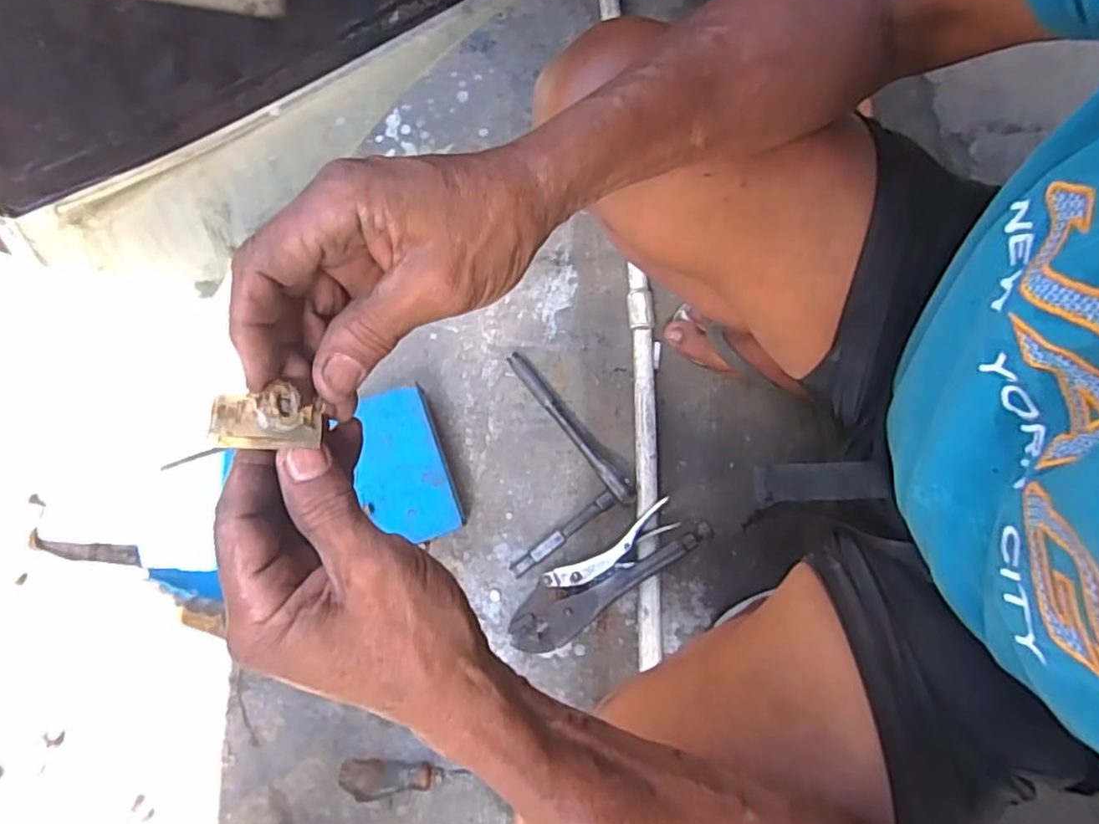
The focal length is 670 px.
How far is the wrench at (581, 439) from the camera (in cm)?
69.8
